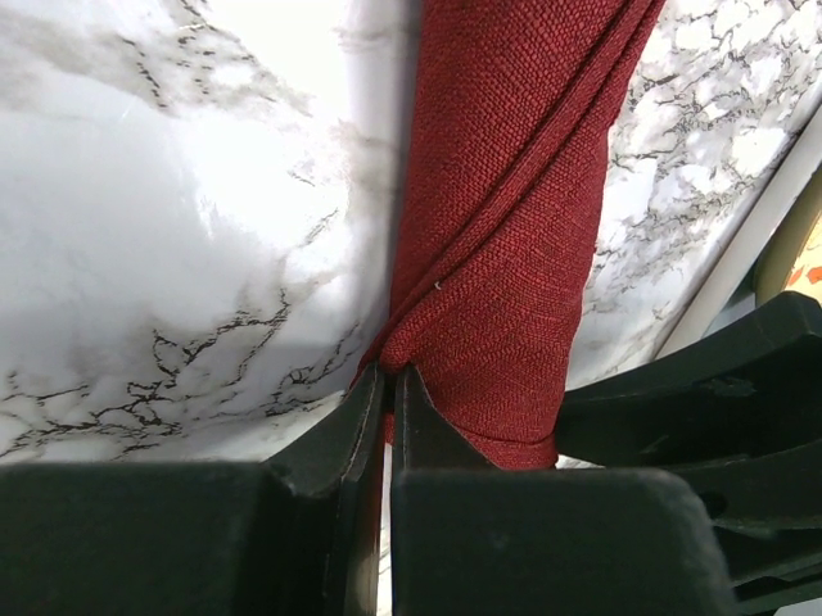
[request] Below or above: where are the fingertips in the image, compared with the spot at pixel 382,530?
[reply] above
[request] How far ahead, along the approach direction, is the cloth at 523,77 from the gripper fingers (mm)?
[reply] 24
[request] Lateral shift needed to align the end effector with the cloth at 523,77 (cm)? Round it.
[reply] right by 3
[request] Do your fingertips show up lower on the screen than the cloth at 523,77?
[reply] yes
